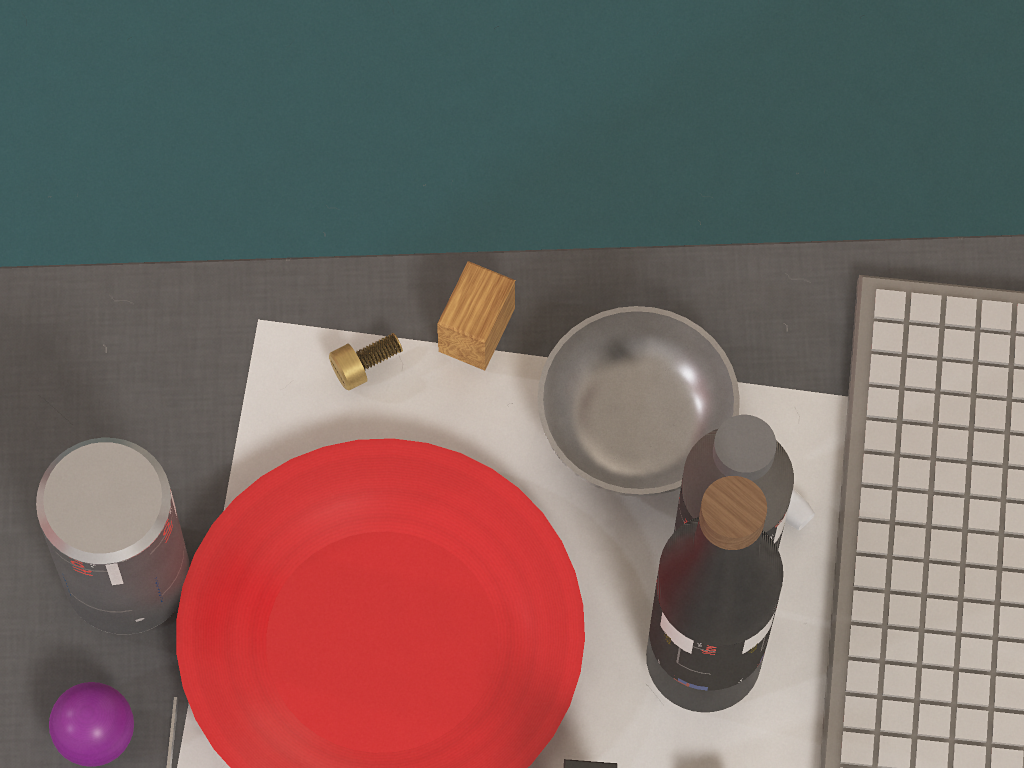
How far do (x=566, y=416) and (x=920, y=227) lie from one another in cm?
90.5

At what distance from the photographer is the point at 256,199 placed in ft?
8.602

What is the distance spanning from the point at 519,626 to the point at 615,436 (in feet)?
0.390

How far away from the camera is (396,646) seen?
1.730 m

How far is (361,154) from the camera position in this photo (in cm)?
263.7

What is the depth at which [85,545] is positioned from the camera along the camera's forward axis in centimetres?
162.5

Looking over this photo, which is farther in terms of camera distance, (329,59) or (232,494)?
(329,59)

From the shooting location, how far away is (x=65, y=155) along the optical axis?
2635mm

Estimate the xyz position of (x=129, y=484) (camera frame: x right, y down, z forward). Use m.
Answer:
(-0.187, 0.049, 1.637)

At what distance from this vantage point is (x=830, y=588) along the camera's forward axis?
5.734 feet

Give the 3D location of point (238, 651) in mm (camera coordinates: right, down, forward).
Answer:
(-141, 138, 1723)

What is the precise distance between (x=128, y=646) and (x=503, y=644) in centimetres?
19.5

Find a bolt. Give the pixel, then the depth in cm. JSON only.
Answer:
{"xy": [361, 360], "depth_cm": 177.8}

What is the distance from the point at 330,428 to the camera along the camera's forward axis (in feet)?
5.837

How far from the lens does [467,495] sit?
1748mm

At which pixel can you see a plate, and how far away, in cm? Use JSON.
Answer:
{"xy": [380, 616], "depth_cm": 173.6}

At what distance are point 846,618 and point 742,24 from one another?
103.9 centimetres
